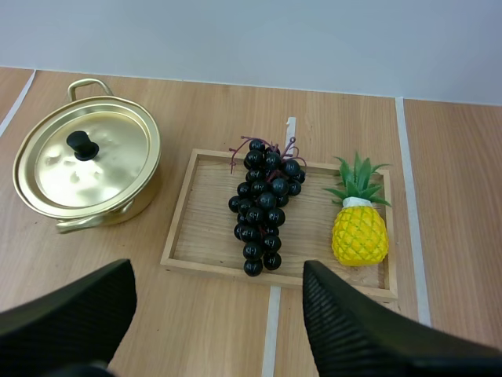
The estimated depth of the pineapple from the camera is 0.306 metres.
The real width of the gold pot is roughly 0.168 metres.
